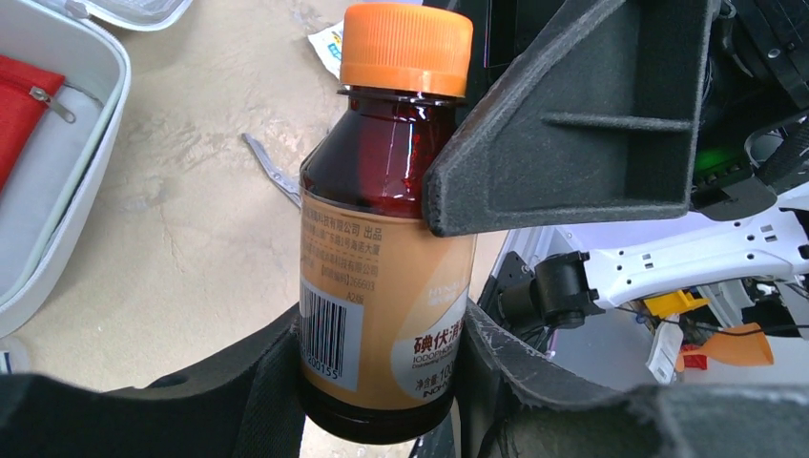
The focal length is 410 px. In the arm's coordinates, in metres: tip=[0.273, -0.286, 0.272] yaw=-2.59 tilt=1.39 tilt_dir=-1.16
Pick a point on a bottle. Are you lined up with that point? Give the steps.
Bottle: pixel (385, 274)
Spot straight below the gripper: (389, 302)
Error right in the picture ≈ -0.036 m
Error up in the picture ≈ -0.016 m (as if seen from straight overhead; perspective puts the point's pixel above the landing spot)
Picture right, in the arm's axes = (cos(yaw), sin(yaw)) = (cos(-2.59), sin(-2.59)) = (-0.852, -0.524)
Picture up, in the arm's axes = (-sin(yaw), cos(yaw)) = (0.524, -0.852)
Move = error right × picture right + error up × picture up = -0.036 × (-0.852, -0.524) + (-0.016) × (0.524, -0.852) = (0.022, 0.032) m
Goal = tip + move = (0.273, -0.286) + (0.022, 0.032) = (0.295, -0.254) m
Length of the move = √(0.022² + 0.032²) = 0.039 m
Lined up (within 0.02 m)? 0.039 ≥ 0.02, so no
